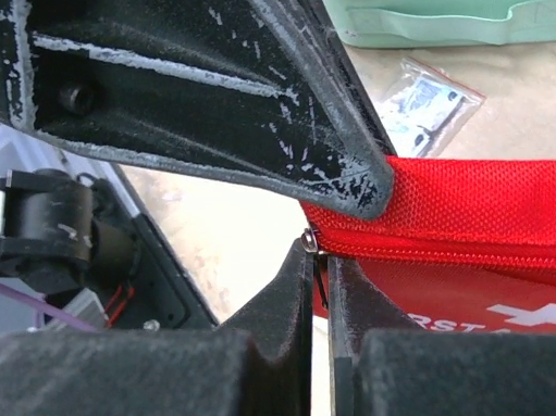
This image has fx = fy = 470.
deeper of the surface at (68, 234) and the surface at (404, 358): the surface at (68, 234)
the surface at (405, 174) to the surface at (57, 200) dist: 337 millimeters
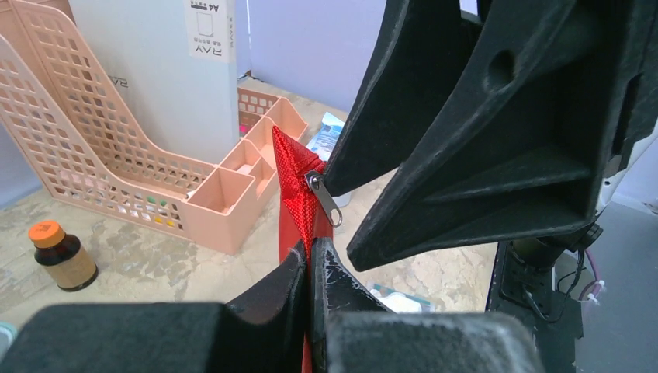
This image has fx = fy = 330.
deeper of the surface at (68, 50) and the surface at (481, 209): the surface at (68, 50)
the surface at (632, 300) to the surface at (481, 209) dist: 578 millimeters
